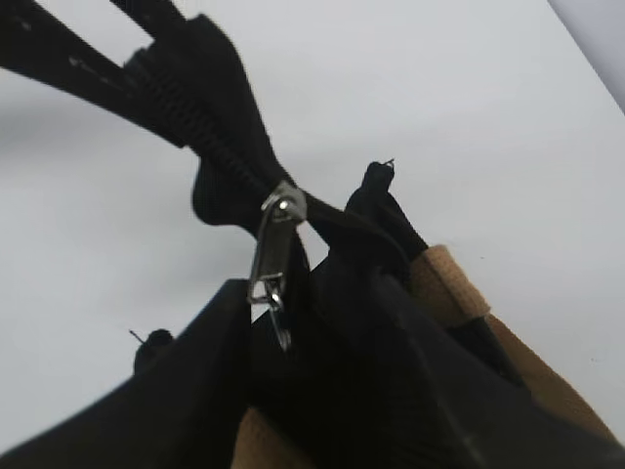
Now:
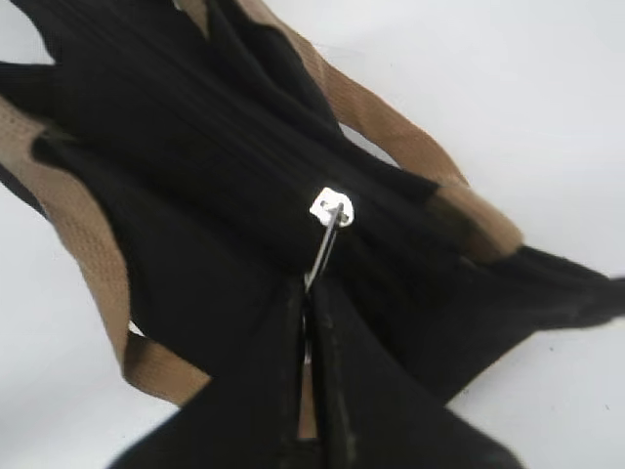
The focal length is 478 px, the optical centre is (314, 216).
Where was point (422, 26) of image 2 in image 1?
[518, 236]
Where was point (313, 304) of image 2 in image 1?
on the gripper
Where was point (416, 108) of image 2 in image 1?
[514, 318]
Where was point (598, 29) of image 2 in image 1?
out of view
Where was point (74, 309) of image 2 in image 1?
out of view
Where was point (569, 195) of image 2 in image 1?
out of view
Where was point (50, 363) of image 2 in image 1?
out of view
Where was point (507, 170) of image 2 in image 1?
[607, 398]
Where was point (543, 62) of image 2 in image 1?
out of view
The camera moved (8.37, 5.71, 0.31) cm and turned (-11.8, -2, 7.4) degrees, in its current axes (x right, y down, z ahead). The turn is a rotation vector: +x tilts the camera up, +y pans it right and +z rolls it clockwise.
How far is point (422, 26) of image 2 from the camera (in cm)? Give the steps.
In image 1: (518, 236)
Lens distortion: small
With the camera's turn undone = (518, 236) rotated by (11.8, 2, -7.4) degrees = (536, 108)
Parallax in x = 536 - 422 = 114 px
Pixels from centre = 536 - 314 = 222 px
Depth = (focal length · move right - pixels from centre · move ahead) / parallax = (478 · 8.37 - 222 · 0.31) / 114 = (4000.86 - 68.82) / 114 = 3932.04 / 114 = 34.5 cm
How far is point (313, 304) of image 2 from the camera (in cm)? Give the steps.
In image 1: it moves with the camera, so can't triangulate
Depth ≈ 10.3 cm
